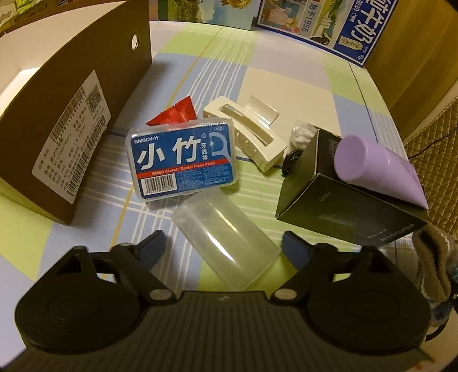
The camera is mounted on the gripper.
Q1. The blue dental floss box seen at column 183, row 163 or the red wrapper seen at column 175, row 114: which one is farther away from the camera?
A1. The red wrapper

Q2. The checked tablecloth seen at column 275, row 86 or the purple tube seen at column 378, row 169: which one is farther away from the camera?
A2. The checked tablecloth

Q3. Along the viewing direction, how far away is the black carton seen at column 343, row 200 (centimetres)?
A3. 13.2cm

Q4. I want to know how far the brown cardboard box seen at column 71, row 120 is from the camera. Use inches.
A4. 5.2in

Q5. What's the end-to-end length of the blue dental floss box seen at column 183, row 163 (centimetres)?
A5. 8.3cm

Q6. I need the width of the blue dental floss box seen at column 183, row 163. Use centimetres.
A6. 5.5cm

